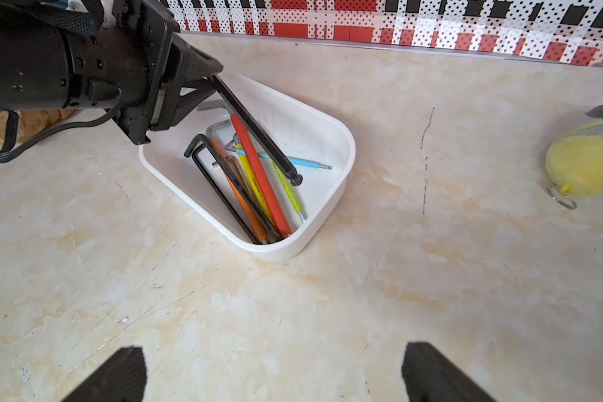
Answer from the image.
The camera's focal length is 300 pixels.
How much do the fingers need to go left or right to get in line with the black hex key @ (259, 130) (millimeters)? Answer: My estimate is 11 millimeters left.
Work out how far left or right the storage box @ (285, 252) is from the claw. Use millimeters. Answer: 15 millimeters right to line up with the storage box @ (285, 252).
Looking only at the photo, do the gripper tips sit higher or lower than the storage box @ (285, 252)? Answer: The gripper tips are lower in the photo.
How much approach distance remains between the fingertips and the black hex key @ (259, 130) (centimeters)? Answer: Estimated 24.7 centimeters.
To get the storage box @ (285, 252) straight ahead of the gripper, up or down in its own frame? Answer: To aim directly at the storage box @ (285, 252), the end effector must shift, in its own frame, down.
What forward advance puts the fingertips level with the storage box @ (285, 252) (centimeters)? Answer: The storage box @ (285, 252) is 19.1 centimeters ahead.
